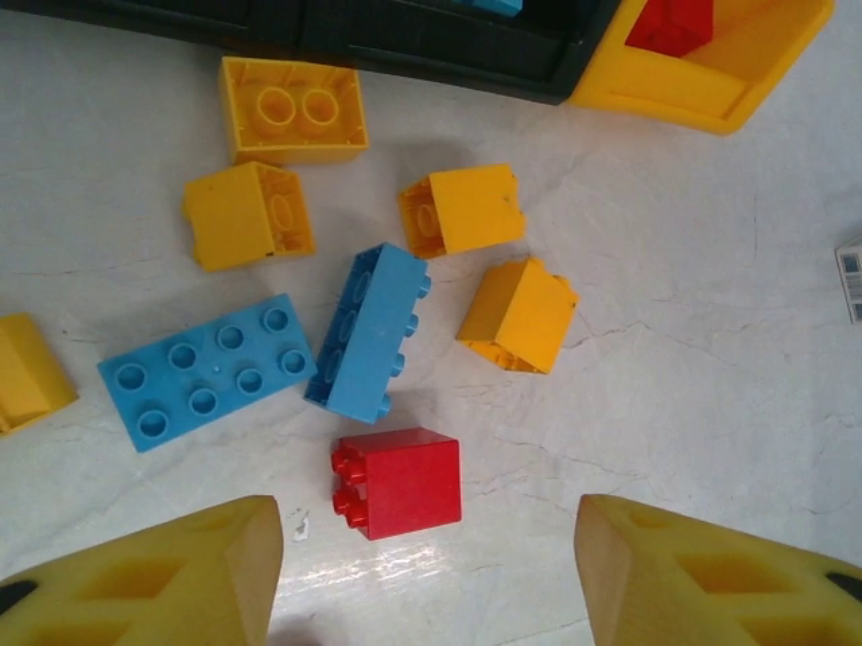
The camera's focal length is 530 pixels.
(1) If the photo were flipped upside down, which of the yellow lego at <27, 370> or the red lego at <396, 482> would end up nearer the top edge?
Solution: the red lego
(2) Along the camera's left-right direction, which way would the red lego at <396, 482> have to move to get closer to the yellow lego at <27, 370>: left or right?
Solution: left
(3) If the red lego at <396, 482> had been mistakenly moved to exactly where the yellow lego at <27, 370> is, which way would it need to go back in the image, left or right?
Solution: right
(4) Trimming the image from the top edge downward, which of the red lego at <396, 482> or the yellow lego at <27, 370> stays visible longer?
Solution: the red lego
